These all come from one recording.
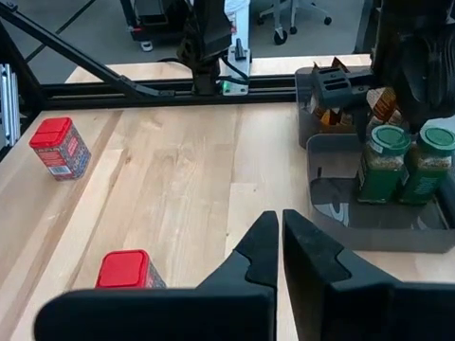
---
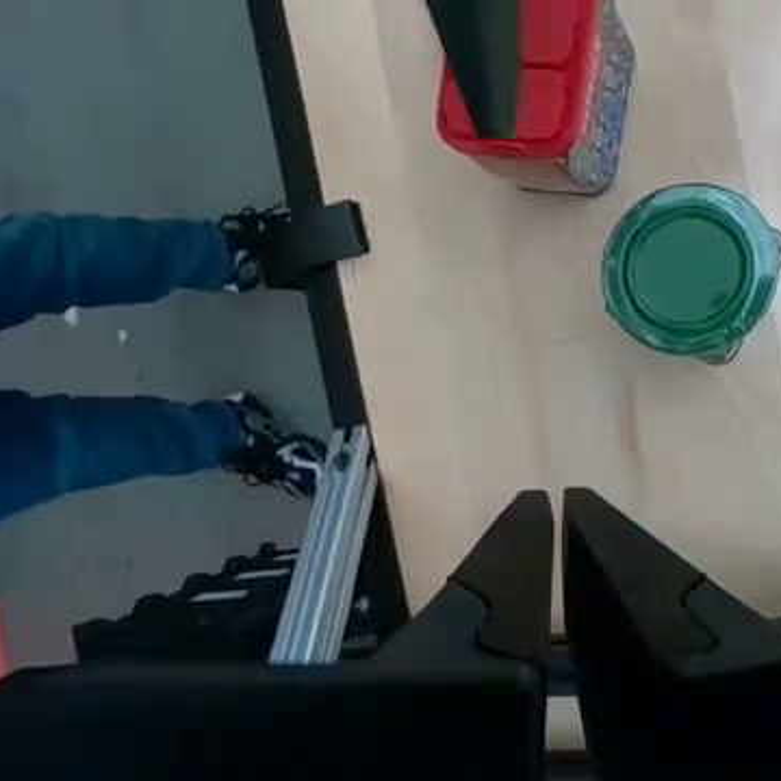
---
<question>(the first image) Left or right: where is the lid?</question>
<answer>Right</answer>
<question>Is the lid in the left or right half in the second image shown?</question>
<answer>Right</answer>
